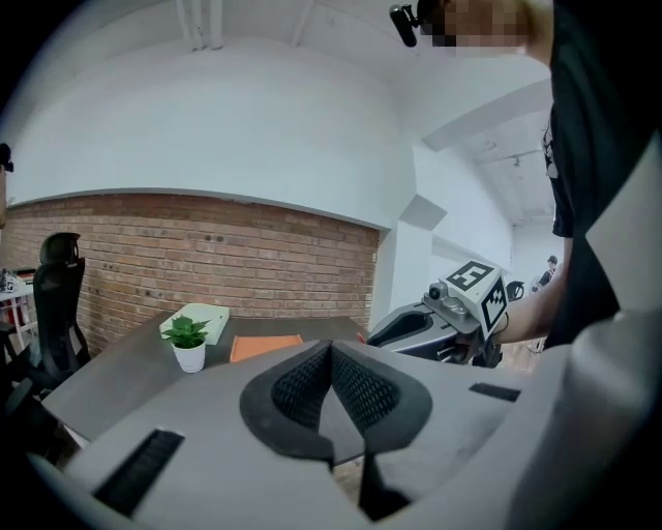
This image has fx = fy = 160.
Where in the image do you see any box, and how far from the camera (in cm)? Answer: [266, 346], 49.2 centimetres
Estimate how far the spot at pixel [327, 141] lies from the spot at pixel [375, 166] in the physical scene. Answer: Approximately 38.3 centimetres.
